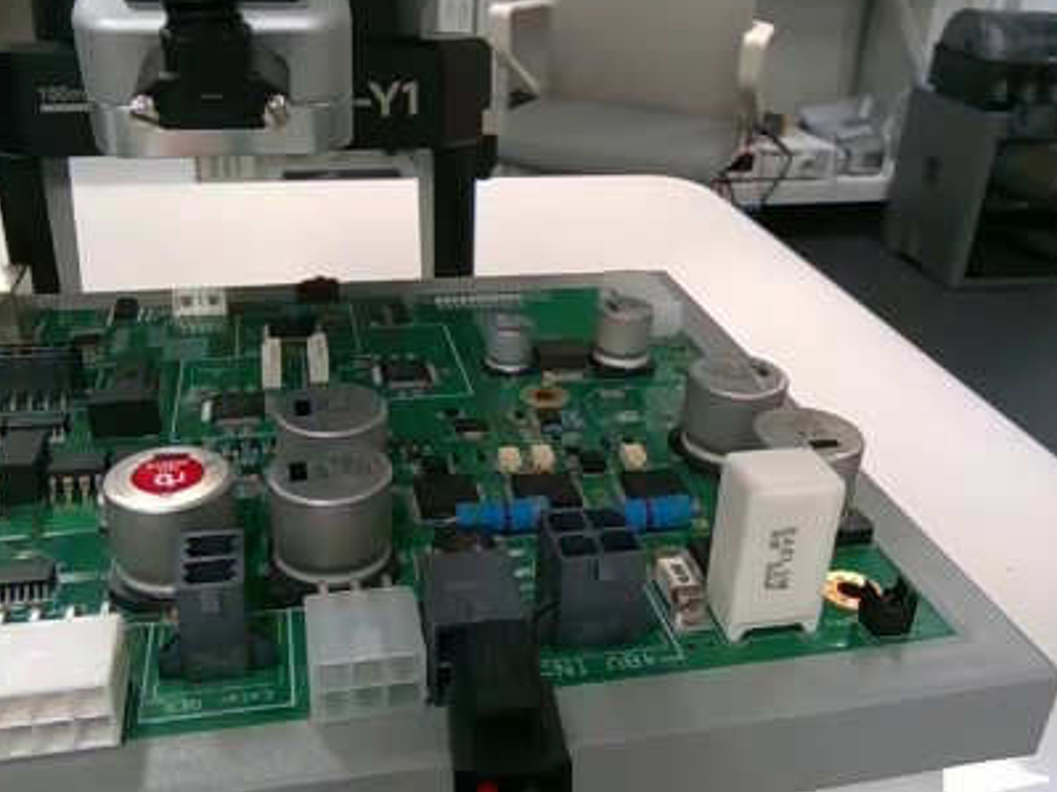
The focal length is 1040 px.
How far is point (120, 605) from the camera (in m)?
0.15
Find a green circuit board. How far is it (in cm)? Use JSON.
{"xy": [462, 417], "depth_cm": 20.3}
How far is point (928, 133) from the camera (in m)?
2.70
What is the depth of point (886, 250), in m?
2.89
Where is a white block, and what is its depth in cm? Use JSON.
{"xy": [777, 528], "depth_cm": 13.7}
